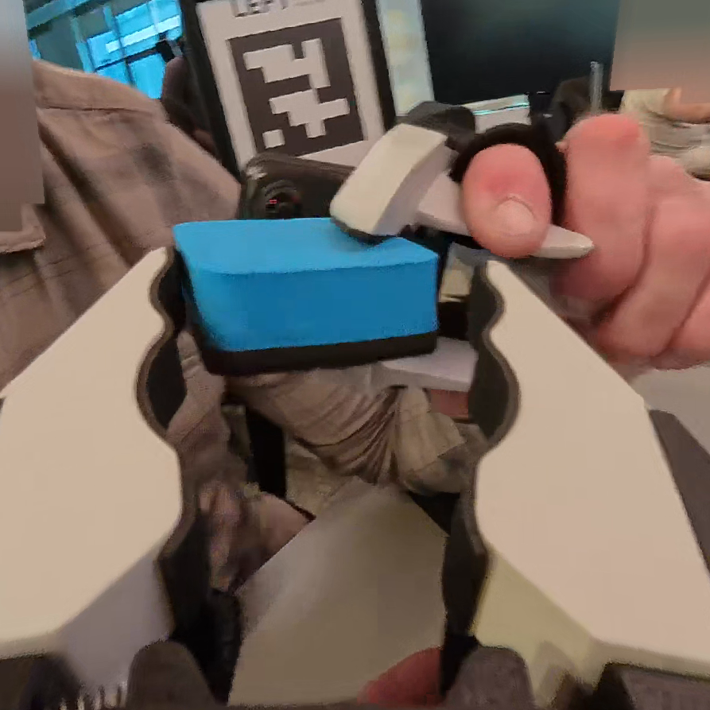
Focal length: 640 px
Q1. distance from camera to point (422, 456)? Tell me briefly.
A1. 46.0 cm.

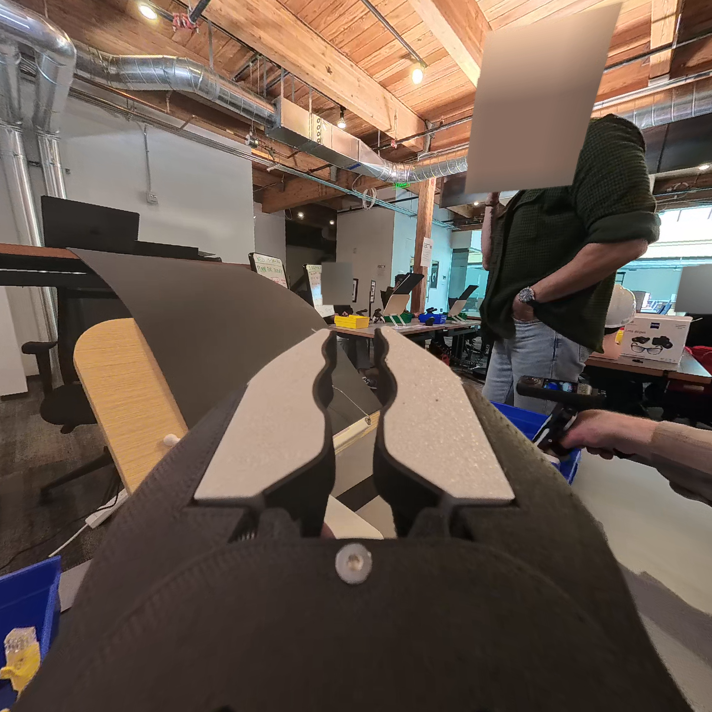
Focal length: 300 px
Q2. distance from camera to the curved grey backdrop sheet at (216, 308)? Tell me briefly.
A2. 41.2 cm.

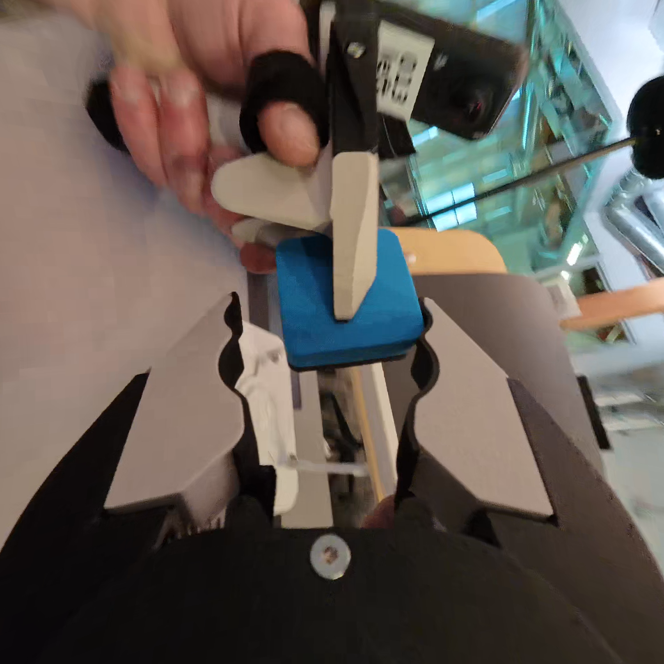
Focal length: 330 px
Q3. distance from camera to the block at (343, 310)? Tell me briefly.
A3. 11.4 cm.

